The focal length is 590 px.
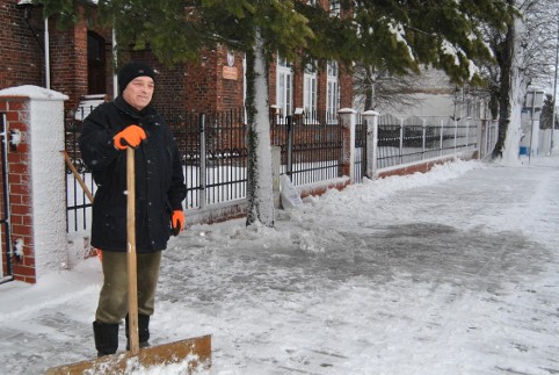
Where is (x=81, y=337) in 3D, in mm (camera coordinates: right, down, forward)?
(-1434, 1085, 4217)

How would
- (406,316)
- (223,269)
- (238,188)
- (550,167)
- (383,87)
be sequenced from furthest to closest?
(383,87) > (550,167) > (238,188) > (223,269) > (406,316)

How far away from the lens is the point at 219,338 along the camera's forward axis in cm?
425

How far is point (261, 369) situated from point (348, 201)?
7.70 metres

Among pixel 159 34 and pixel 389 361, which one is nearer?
pixel 389 361

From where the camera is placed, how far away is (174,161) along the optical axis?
3.77m

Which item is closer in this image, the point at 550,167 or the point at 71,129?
the point at 71,129

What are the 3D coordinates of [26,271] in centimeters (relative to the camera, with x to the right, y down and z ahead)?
(-234, 77, 537)

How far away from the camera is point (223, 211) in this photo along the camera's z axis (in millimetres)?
8838

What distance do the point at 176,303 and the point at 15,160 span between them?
195cm

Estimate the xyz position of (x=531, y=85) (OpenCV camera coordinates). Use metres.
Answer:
(14.15, -5.72, 34.26)

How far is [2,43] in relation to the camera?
12215 millimetres

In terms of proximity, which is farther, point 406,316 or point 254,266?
point 254,266

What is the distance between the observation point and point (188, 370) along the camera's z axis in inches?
140

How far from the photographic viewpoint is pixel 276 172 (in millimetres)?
9840

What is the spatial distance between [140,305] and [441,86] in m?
44.7

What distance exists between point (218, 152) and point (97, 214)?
518 cm

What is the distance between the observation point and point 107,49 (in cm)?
1493

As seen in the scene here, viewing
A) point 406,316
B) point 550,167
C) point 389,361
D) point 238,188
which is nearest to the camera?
point 389,361

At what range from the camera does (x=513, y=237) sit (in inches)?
331

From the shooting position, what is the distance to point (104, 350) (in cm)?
359

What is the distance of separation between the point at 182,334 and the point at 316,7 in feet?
15.7

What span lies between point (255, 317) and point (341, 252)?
100 inches
